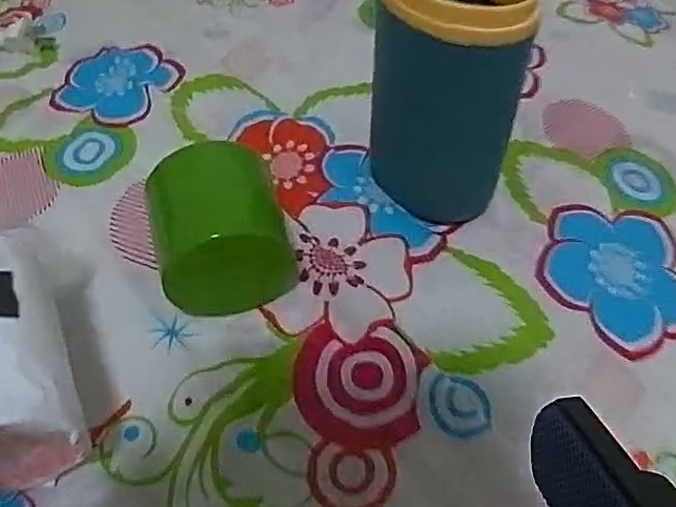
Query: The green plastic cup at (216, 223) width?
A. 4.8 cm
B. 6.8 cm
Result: A
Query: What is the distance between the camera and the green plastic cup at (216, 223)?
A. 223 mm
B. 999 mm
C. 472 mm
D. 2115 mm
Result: A
